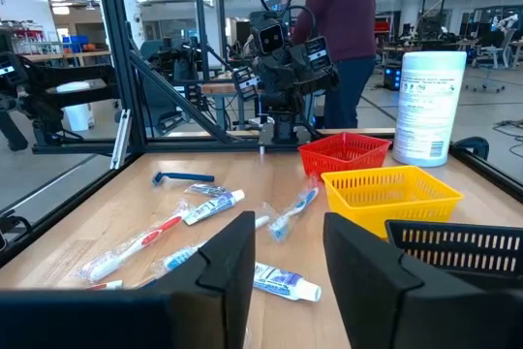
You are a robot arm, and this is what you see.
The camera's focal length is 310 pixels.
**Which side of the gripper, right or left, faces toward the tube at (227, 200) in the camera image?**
left

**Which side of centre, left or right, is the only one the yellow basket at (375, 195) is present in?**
right

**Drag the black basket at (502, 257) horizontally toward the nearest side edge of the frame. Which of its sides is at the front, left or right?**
right

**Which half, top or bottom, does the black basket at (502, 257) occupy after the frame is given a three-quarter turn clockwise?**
top

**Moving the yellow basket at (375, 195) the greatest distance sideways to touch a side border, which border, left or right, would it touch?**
left

